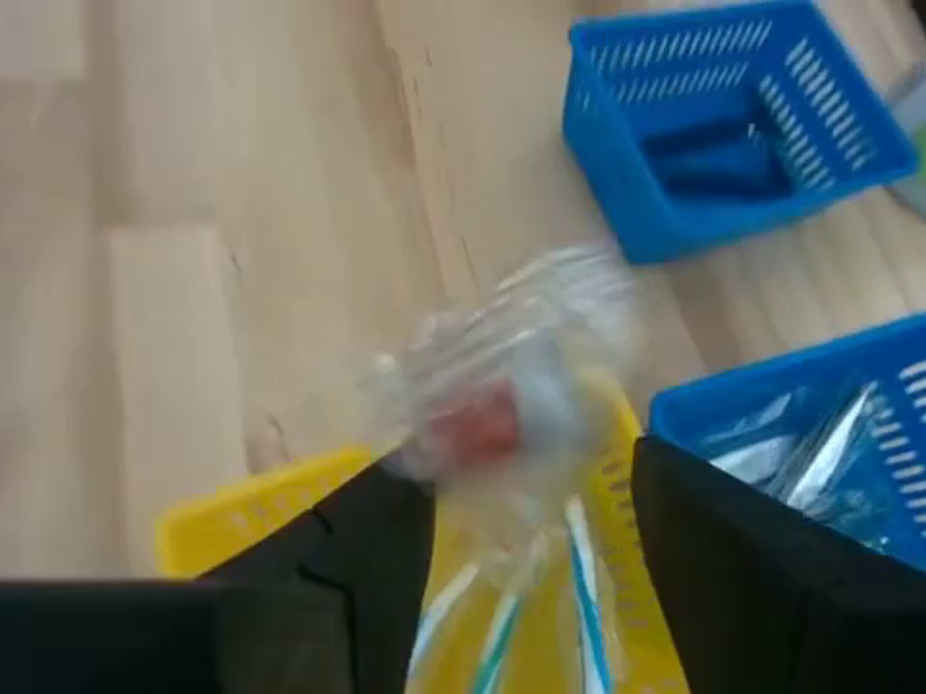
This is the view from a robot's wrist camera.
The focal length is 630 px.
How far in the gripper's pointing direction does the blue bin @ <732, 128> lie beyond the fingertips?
28.0 centimetres.

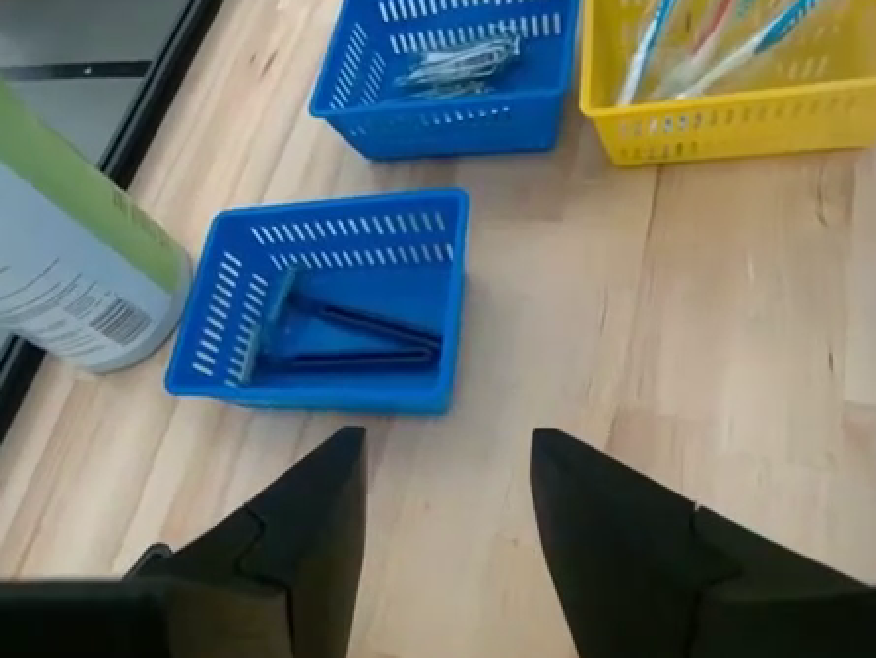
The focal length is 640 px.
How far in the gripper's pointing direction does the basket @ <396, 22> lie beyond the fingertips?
38.0 centimetres.

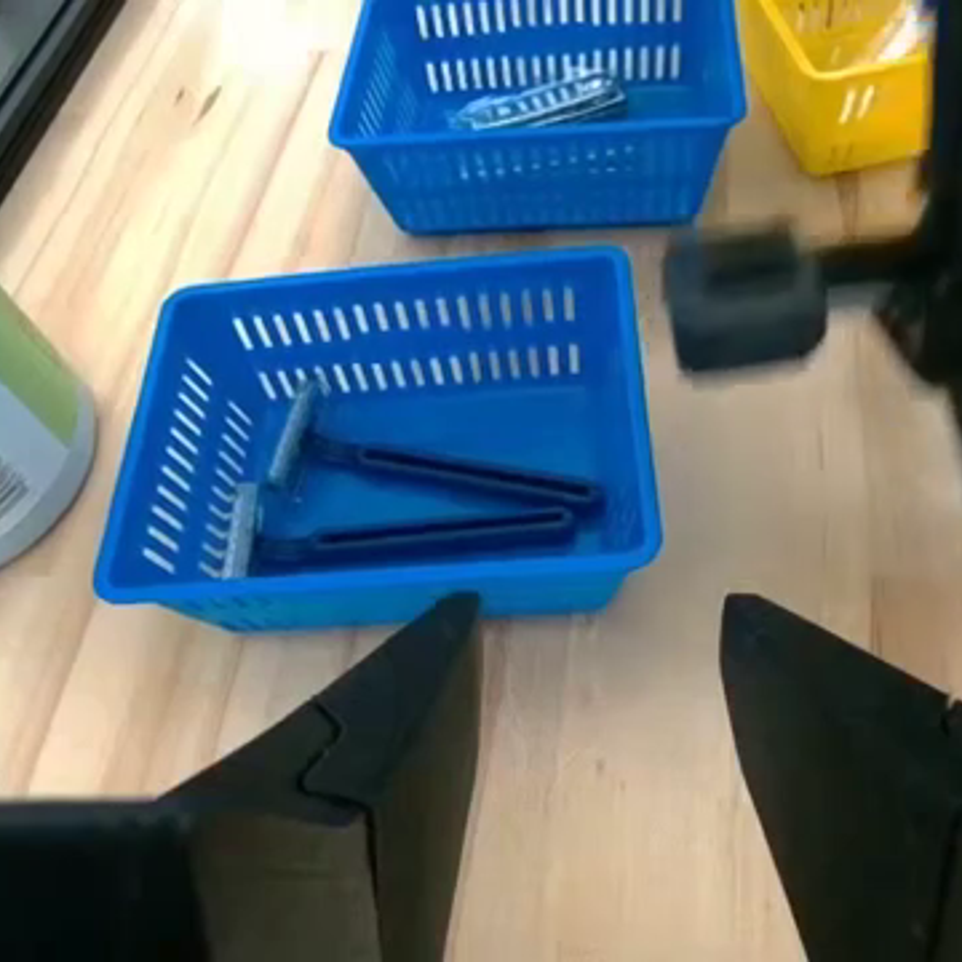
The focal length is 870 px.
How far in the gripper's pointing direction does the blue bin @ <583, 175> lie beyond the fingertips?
25.1 centimetres.

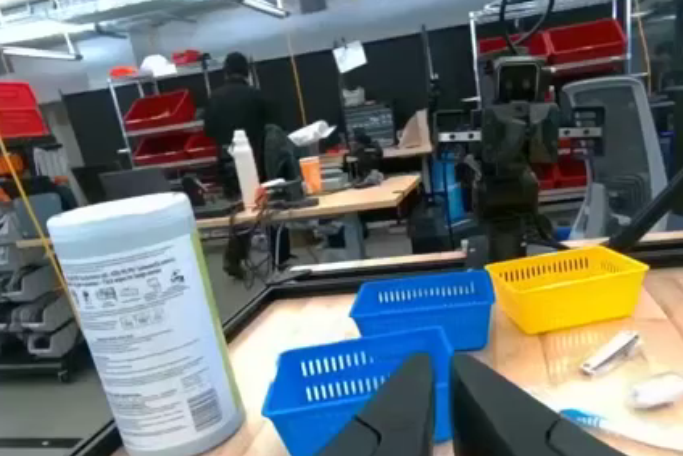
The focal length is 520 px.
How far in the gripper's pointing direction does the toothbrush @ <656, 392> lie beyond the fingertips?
28.2 centimetres.

